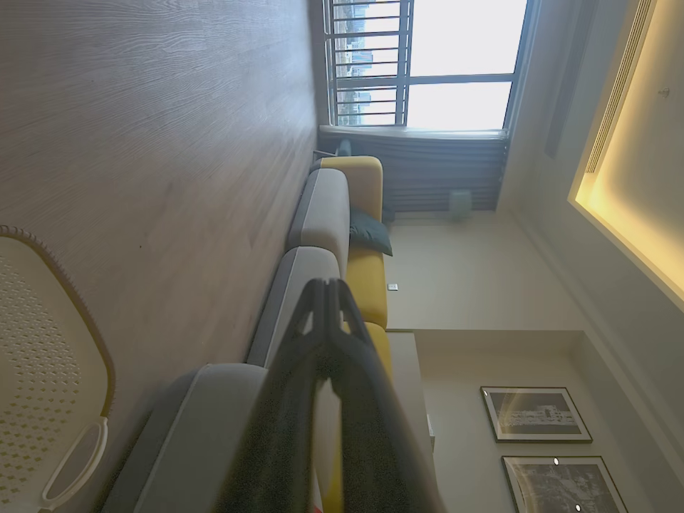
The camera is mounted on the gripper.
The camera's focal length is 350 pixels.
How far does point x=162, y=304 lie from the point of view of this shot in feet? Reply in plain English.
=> Roughly 2.8 ft.
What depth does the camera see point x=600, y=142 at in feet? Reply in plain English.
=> Depth: 10.6 ft.
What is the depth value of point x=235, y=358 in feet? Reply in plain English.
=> Maybe 4.4 ft.
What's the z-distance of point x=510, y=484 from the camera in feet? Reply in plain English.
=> I'd estimate 7.5 ft.
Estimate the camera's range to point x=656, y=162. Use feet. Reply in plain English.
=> 9.1 ft, roughly.
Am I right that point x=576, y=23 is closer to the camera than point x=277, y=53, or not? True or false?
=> False.
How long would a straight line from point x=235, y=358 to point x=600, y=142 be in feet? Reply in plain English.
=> My estimate is 12.1 ft.
